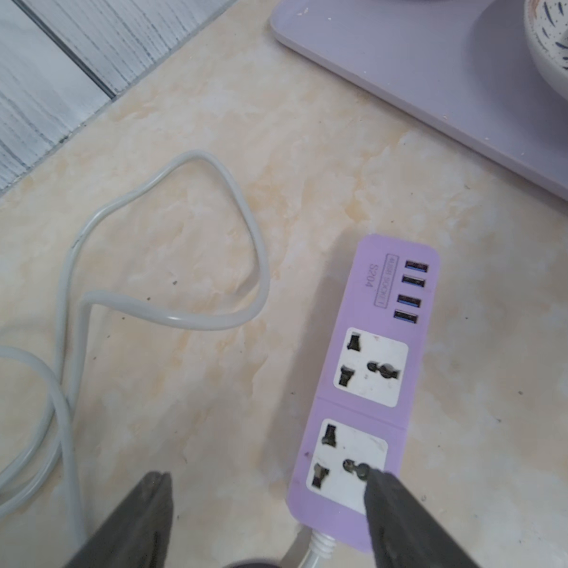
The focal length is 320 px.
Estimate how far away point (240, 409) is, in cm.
19.5
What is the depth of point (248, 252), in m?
0.23
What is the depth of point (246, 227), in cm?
24.3
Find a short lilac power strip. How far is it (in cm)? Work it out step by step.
Location: (354, 438)
Opposite edges: (327, 534), (411, 242)
Size in pixels = √((411 - 327)² + (534 - 242)²) = 304 px
Physical size ≈ 14.3 cm
Depth = focal length × physical size / size in pixels = 320 × 14.3 / 304 = 15.1 cm
